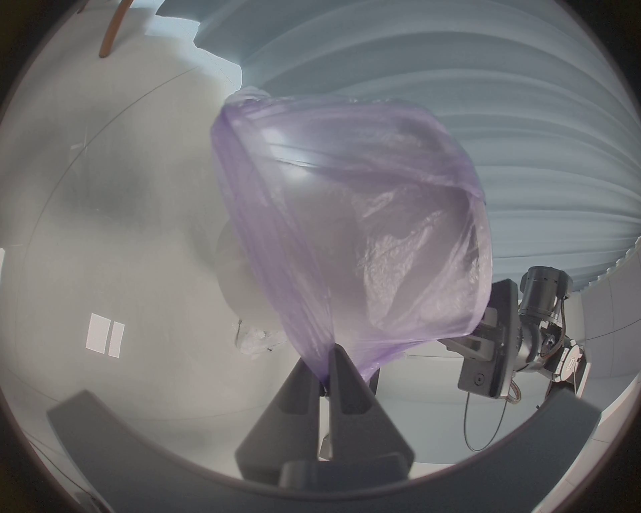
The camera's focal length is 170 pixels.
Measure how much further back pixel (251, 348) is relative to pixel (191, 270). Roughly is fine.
around 7cm

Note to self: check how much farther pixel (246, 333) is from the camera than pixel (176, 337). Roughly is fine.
around 12cm

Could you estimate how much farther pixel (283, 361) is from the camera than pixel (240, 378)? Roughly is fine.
around 14cm

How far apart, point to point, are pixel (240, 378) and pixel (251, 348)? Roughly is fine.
around 10cm

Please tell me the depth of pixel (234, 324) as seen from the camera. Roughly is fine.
around 37cm

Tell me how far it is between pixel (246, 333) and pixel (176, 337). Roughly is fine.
around 16cm

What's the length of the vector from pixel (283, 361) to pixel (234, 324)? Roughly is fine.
around 24cm

